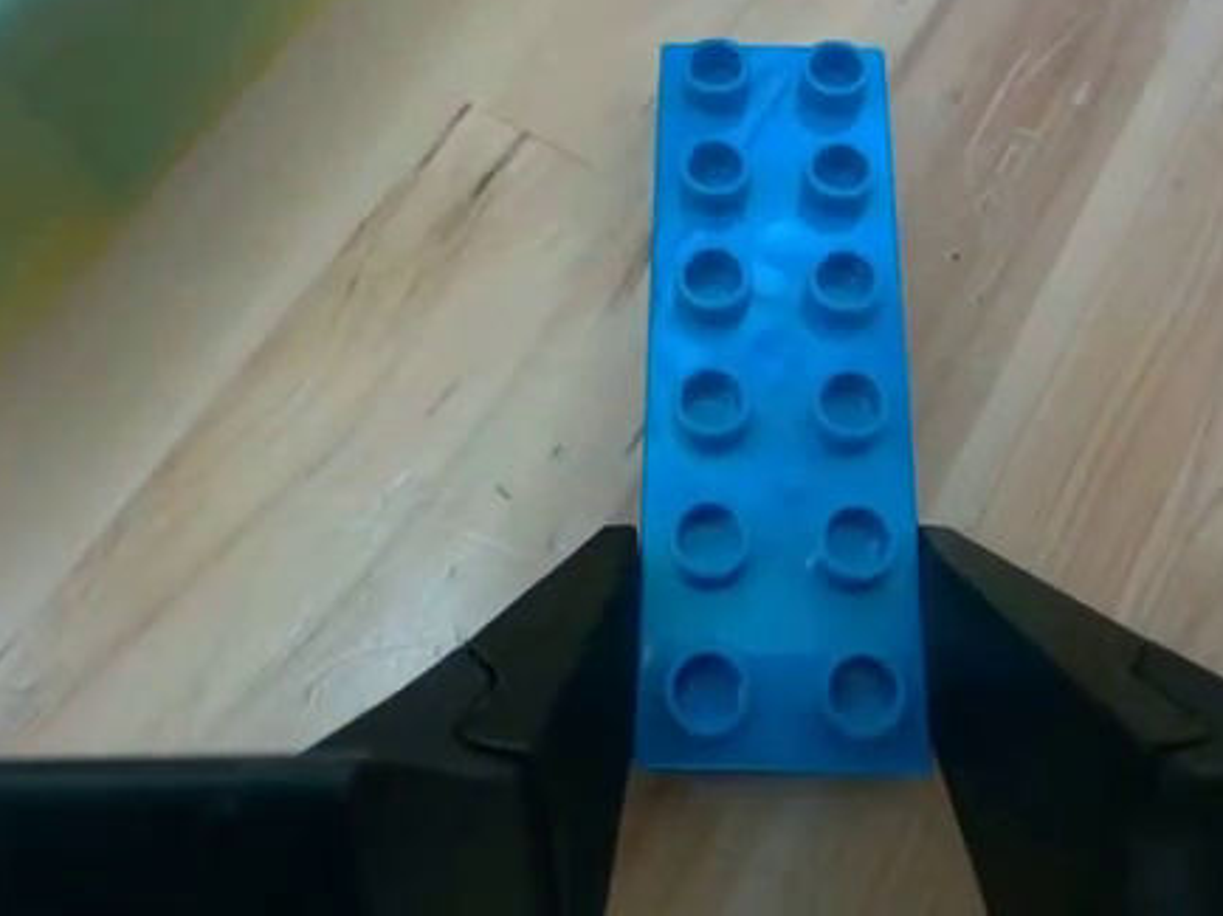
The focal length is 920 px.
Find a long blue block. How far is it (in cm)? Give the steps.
Position in the image: (784, 638)
Edges: (649, 407), (908, 407)
Size in the image = 908 - 649 = 259 px
Physical size ≈ 2.9 cm
Distance = focal length × physical size / size in the image = 920 × 2.9 / 259 = 10.3 cm
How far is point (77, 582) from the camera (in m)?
0.105
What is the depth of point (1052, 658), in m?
0.071
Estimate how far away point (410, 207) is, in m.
0.120
